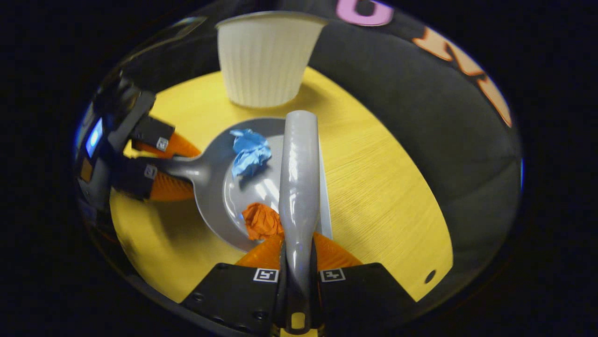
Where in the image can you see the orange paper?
(262, 220)

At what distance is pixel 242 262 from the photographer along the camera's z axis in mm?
83

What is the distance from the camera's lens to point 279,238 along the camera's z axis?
0.409 ft

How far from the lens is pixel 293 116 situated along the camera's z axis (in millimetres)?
139

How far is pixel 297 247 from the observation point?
10.0 cm

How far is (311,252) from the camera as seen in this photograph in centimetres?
10.3

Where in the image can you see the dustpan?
[219,187]

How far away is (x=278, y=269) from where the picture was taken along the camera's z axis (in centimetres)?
7.9

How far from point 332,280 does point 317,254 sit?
3.7cm

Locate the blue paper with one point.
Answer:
(251, 151)

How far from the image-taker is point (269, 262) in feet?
0.283

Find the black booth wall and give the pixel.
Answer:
[421,116]

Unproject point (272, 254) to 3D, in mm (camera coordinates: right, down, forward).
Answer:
(-21, 72, 98)

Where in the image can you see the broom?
(299, 178)

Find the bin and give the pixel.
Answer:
(266,60)

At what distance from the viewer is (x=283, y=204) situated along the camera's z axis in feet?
0.374

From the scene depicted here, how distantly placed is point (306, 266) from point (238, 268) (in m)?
0.050

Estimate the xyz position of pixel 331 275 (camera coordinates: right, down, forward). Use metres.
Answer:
(0.019, 0.068, 0.065)
